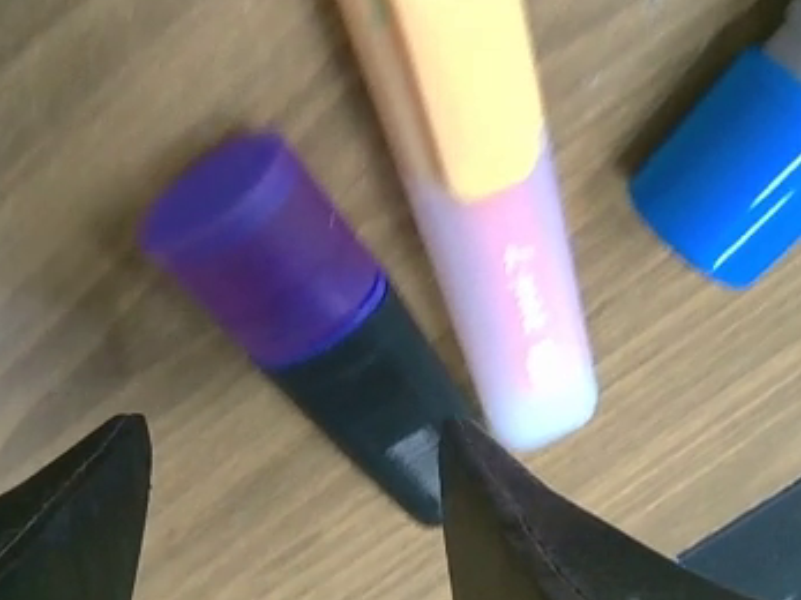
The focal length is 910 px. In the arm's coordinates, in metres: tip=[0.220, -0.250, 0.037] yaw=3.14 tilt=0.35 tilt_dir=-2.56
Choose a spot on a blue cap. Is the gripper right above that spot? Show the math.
Blue cap: at (765, 158)
Going straight down, the gripper lands at: (280, 399)
Error right in the image ≈ 0.077 m
Error up in the image ≈ 0.039 m
Image right, in the arm's axes = (cos(yaw), sin(yaw)) = (cos(3.14), sin(3.14)) = (-1.000, 0.002)
Image up, in the arm's axes = (-sin(yaw), cos(yaw)) = (-0.002, -1.000)
Move = error right × image right + error up × image up = 0.077 × (-1.000, 0.002) + 0.039 × (-0.002, -1.000) = (-0.077, -0.039) m
Target = tip + move = (0.220, -0.250) + (-0.077, -0.039) = (0.143, -0.289) m
Distance to move = √((-0.077)² + (-0.039)²) = 0.086 m
Lined up (within 0.02 m)? 0.086 ≥ 0.02, so no
